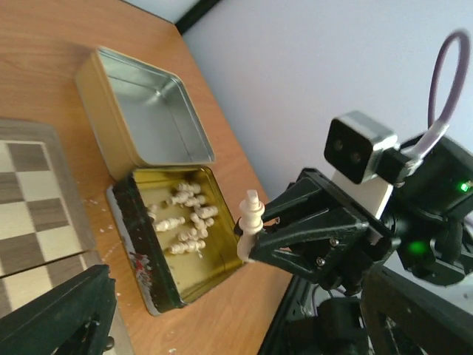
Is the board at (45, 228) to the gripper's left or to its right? left
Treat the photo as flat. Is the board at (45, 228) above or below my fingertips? above
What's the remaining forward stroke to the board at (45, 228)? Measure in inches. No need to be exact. 6 in
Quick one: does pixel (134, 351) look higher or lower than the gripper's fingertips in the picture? lower
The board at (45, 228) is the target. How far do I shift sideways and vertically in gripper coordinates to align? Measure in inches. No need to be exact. 7 in left, 3 in down
